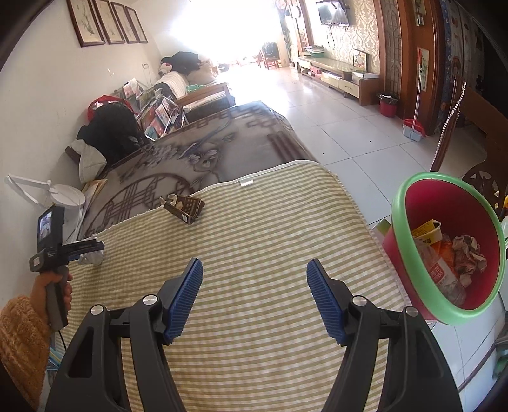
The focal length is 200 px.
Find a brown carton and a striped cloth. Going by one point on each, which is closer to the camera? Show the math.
Brown carton: pixel (186, 208), depth ≈ 33.8 cm
Striped cloth: pixel (270, 241), depth ≈ 27.5 cm
Comparison: 27.5 < 33.8
Closer: striped cloth
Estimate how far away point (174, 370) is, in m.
0.18
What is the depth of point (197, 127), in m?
0.59
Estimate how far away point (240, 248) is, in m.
0.28
